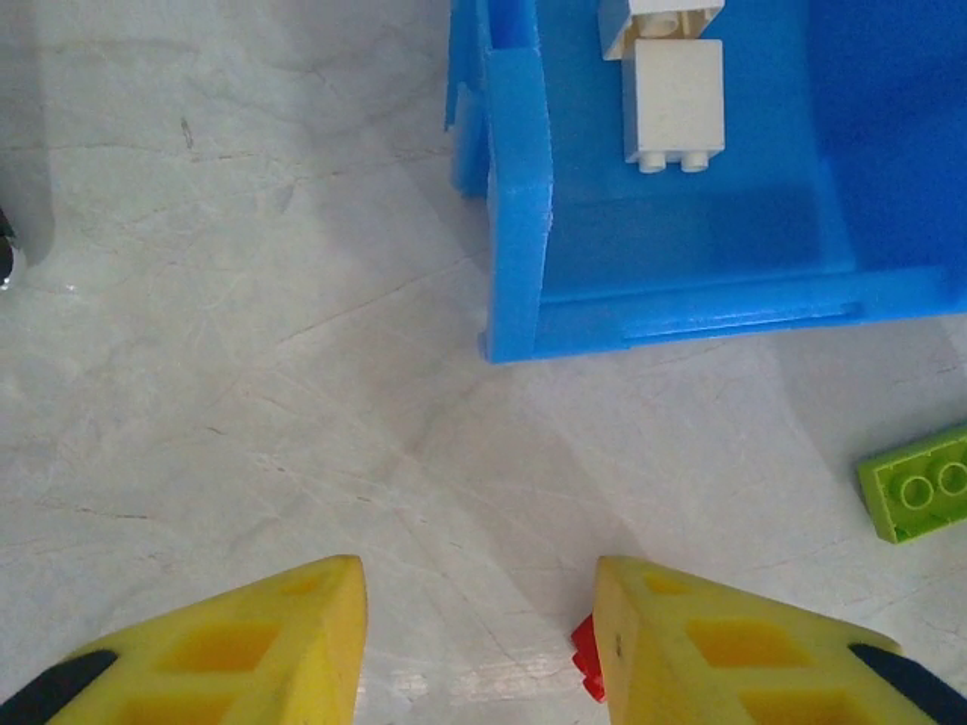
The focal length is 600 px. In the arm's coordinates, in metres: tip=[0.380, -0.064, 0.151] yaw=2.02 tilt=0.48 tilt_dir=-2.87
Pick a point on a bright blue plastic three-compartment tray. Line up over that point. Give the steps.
Bright blue plastic three-compartment tray: at (827, 215)
Spot straight below the gripper: (445, 465)
Error right in the picture ≈ 0.146 m
Error up in the picture ≈ 0.094 m
Picture right, in the arm's axes = (cos(yaw), sin(yaw)) = (cos(2.02), sin(2.02)) = (-0.434, 0.901)
Picture up, in the arm's axes = (-sin(yaw), cos(yaw)) = (-0.901, -0.434)
Move = error right × picture right + error up × picture up = 0.146 × (-0.434, 0.901) + 0.094 × (-0.901, -0.434) = (-0.148, 0.091) m
Target = tip + move = (0.380, -0.064) + (-0.148, 0.091) = (0.232, 0.027) m
Length of the move = √((-0.148)² + 0.091²) = 0.174 m
Lined up before moving (within 0.02 m)? 0.174 ≥ 0.02, so no
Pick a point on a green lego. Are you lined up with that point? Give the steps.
Green lego: at (914, 484)
Spot straight below the gripper: (445, 465)
Error right in the picture ≈ 0.184 m
Error up in the picture ≈ -0.010 m
Picture right, in the arm's axes = (cos(yaw), sin(yaw)) = (cos(2.02), sin(2.02)) = (-0.434, 0.901)
Picture up, in the arm's axes = (-sin(yaw), cos(yaw)) = (-0.901, -0.434)
Move = error right × picture right + error up × picture up = 0.184 × (-0.434, 0.901) + (-0.010) × (-0.901, -0.434) = (-0.071, 0.170) m
Target = tip + move = (0.380, -0.064) + (-0.071, 0.170) = (0.309, 0.106) m
Length of the move = √((-0.071)² + 0.170²) = 0.184 m
Lined up (within 0.02 m)? 0.184 ≥ 0.02, so no
